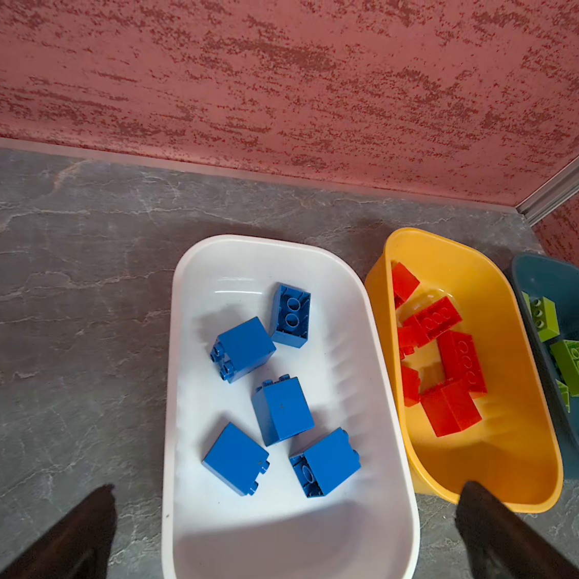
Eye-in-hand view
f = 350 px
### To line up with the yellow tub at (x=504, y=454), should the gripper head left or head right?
Right.

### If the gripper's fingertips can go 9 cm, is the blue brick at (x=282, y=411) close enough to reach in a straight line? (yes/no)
No.

